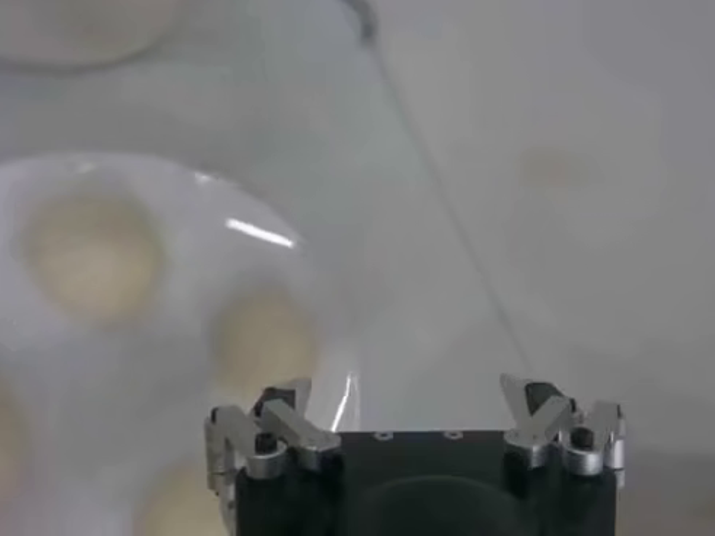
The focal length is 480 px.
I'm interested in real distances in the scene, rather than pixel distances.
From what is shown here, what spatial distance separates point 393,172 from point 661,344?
0.32 metres

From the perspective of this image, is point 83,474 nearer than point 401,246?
Yes

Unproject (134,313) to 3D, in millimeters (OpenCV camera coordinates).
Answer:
(-150, 31, 335)

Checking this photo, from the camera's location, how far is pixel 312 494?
0.440 ft

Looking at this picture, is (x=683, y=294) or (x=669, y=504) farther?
(x=669, y=504)

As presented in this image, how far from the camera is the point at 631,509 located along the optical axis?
19.86 inches

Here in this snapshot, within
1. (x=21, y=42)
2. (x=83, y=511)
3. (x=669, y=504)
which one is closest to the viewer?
(x=83, y=511)

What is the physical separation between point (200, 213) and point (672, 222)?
388 millimetres

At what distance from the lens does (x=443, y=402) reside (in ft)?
1.52

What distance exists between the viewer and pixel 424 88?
53.8 cm

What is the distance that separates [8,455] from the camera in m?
0.28

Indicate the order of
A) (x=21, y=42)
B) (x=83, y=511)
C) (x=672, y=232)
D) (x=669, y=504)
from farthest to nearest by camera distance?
(x=669, y=504) → (x=672, y=232) → (x=21, y=42) → (x=83, y=511)

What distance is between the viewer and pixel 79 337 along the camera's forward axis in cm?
31.2

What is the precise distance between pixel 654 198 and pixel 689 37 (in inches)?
4.94

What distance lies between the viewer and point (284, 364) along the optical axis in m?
0.38

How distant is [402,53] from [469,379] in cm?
36.8

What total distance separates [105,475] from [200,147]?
0.25 m

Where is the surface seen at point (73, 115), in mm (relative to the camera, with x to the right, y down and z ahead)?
(-207, -111, 364)

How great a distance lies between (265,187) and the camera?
0.43 metres

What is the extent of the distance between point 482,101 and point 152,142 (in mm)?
316

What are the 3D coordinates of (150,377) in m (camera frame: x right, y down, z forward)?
(-0.137, 0.073, 0.328)

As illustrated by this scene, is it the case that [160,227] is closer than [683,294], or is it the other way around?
[160,227]

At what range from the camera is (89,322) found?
0.32 meters
